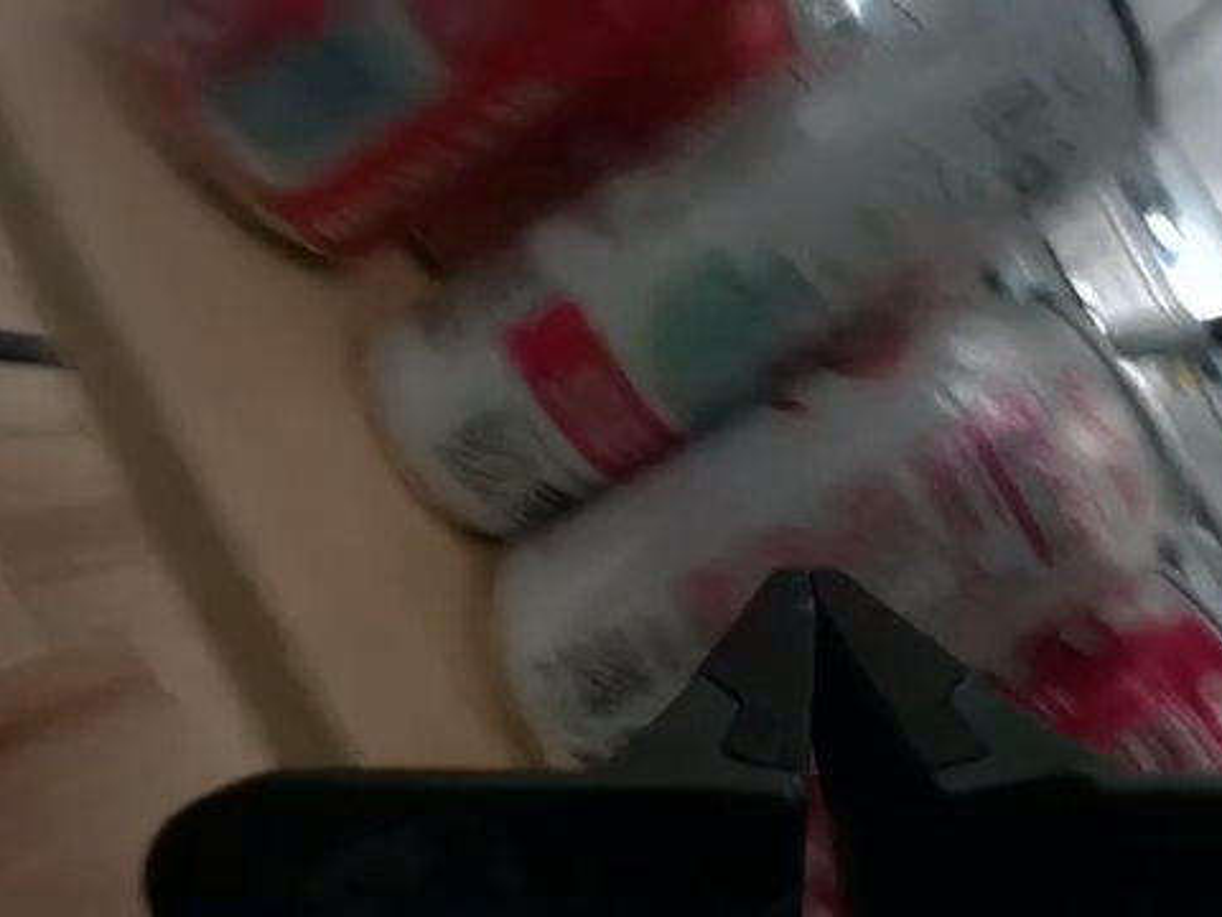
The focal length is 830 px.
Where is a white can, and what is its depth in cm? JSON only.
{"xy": [943, 475], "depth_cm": 13.1}
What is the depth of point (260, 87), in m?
0.14
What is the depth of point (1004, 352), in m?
0.14
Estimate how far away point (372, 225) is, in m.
0.16
